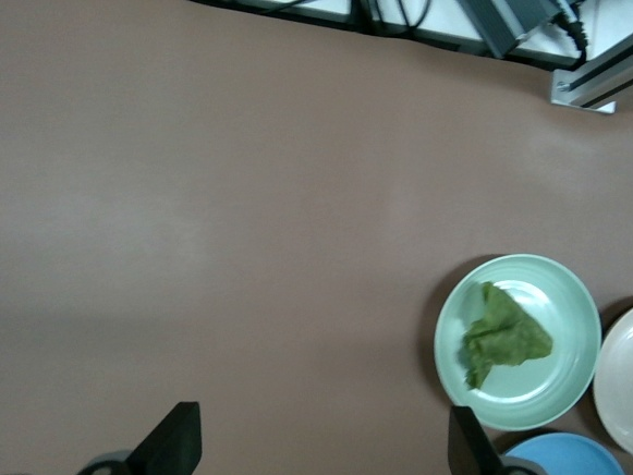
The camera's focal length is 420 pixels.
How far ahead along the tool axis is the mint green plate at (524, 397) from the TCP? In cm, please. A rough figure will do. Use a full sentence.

Moving straight along its axis, the tool tip reaches the level of the mint green plate at (524, 397) after 32 centimetres.

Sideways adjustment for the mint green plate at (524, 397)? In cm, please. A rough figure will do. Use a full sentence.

Laterally, the mint green plate at (524, 397) lies away from the gripper tips by 21 centimetres right.

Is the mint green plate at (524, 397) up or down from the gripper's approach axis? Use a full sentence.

To aim directly at the mint green plate at (524, 397), the end effector must shift, in its own frame, down.

